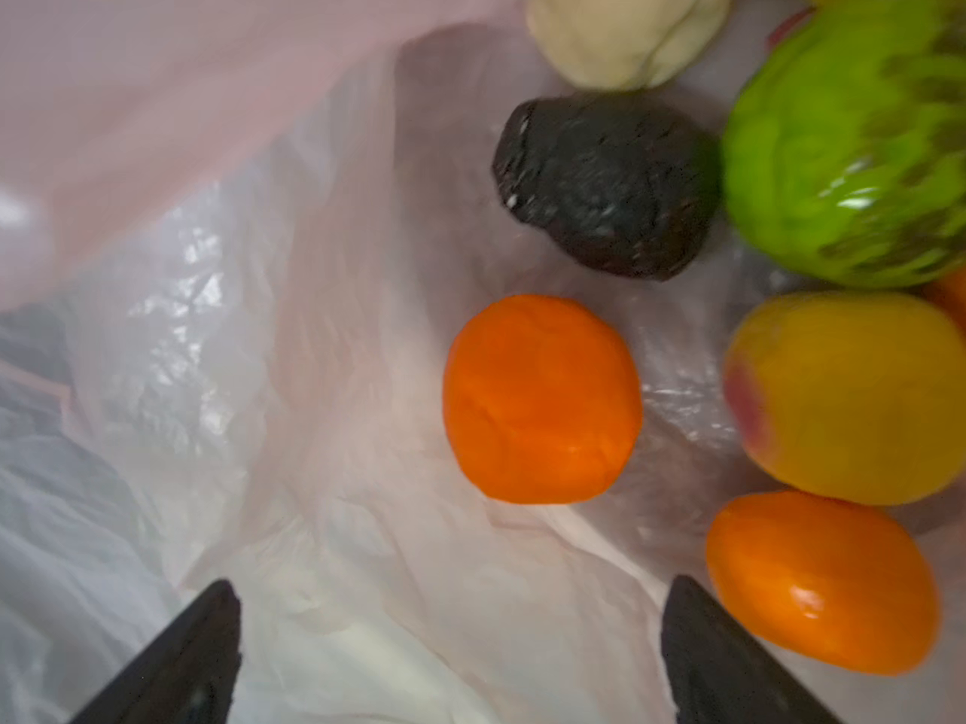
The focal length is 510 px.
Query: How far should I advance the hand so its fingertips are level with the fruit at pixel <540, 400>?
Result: 2.9 in.
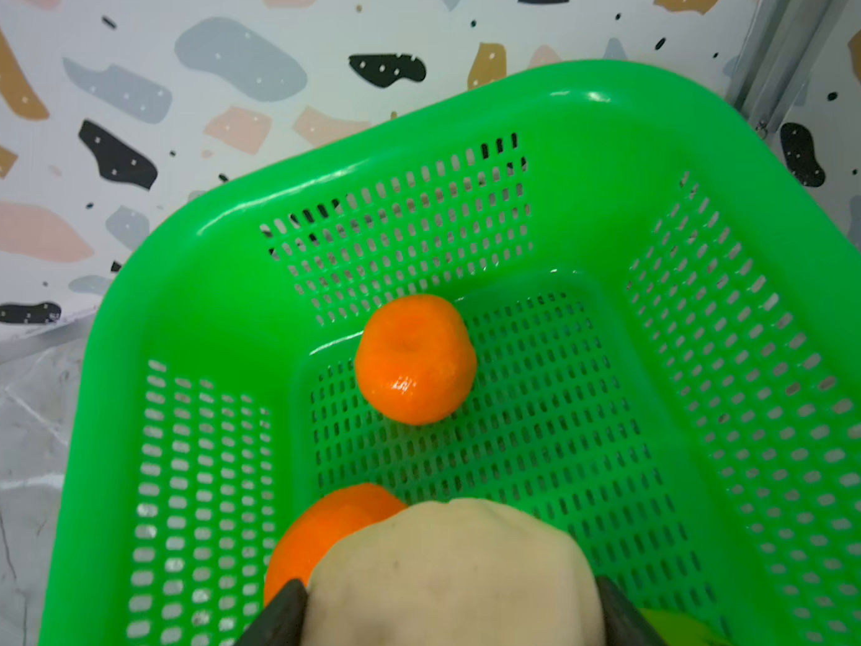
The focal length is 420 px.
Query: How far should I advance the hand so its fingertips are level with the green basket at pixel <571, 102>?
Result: 5.7 in.
